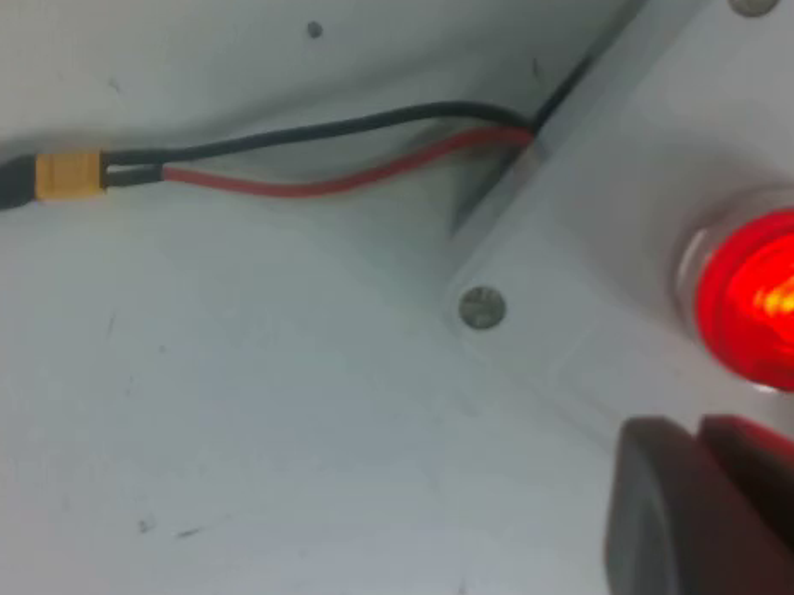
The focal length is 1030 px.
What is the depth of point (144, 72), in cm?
23.2
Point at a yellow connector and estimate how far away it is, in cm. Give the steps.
Pixel: (71, 176)
Opposite edges: (66, 152), (69, 198)
Size in pixels = √((69 - 66)² + (198 - 152)²) = 46 px
Physical size ≈ 1.1 cm
Distance from the camera = focal length × physical size / size in pixels = 1030 × 1.1 / 46 = 24.6 cm
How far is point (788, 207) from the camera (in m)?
0.138
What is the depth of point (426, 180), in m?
0.227
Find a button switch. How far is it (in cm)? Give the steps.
Pixel: (788, 296)
Opposite edges: (767, 195), (767, 385)
Size in pixels = 385 - 195 = 190 px
Physical size ≈ 2.6 cm
Distance from the camera = focal length × physical size / size in pixels = 1030 × 2.6 / 190 = 14.1 cm
